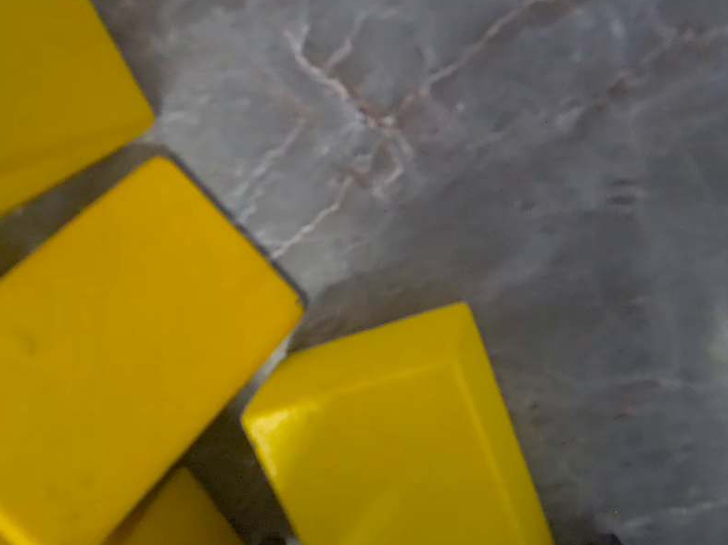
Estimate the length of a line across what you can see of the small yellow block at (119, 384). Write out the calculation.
Physical span ≈ 2.9 cm
Endpoints: (8, 272), (184, 449)
Span in pixels = √((184 − 8)² + (449 − 272)²) = 250 px
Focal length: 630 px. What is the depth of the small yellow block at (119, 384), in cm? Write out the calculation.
Depth = focal length × physical span / span in pixels = 630 × 2.9 / 250 = 7.3 cm
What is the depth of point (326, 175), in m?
0.084
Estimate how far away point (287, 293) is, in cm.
8.8
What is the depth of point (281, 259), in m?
0.089
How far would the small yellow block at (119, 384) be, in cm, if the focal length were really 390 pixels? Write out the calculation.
Depth = focal length × physical span / span in pixels = 390 × 2.9 / 250 = 4.5 cm
